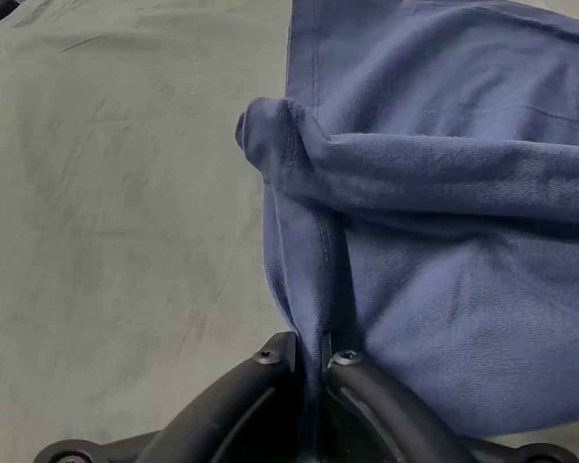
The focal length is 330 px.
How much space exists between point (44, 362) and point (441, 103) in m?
0.248

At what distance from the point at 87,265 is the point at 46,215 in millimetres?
57

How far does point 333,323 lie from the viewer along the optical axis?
111 millimetres

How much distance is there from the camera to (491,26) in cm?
17.8

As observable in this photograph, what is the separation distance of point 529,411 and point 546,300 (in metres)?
0.042

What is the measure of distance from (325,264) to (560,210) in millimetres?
97

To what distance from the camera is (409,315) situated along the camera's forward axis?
0.110 m

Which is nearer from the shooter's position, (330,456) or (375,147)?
(330,456)

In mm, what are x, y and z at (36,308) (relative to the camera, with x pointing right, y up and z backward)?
(-138, -46, -142)

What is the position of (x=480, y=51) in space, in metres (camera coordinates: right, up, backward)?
(0.125, 0.116, -0.167)

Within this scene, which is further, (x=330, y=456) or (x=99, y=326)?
(x=99, y=326)

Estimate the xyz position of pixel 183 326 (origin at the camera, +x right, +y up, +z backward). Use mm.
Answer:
(-45, -41, -131)

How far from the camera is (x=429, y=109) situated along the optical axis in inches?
5.93

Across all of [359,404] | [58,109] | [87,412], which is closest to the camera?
[359,404]

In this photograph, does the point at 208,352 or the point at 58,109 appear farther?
the point at 58,109

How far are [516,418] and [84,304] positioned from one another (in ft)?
0.623

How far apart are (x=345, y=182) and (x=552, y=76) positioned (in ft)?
0.565

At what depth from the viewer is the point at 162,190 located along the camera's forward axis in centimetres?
16.1

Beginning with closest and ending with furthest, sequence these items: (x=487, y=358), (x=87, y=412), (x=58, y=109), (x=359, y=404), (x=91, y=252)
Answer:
(x=359, y=404)
(x=487, y=358)
(x=87, y=412)
(x=91, y=252)
(x=58, y=109)

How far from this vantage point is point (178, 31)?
23.2cm

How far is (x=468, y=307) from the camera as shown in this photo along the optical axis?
103 millimetres

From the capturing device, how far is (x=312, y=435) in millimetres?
94

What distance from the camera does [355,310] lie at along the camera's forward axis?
115mm
